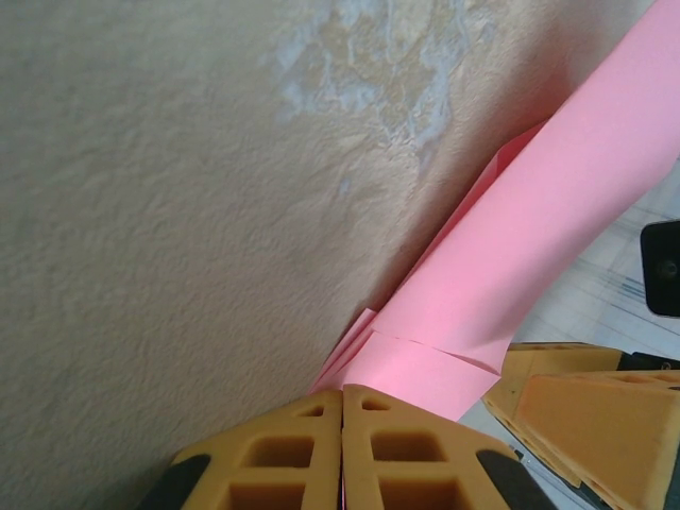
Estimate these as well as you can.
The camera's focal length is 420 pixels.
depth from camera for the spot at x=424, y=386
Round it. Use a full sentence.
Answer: The z-distance from the camera to the spot at x=424, y=386 is 0.12 metres.
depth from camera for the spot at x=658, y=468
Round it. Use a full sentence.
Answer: The z-distance from the camera to the spot at x=658, y=468 is 0.11 metres.
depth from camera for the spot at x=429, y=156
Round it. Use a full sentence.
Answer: The z-distance from the camera to the spot at x=429, y=156 is 0.08 metres.
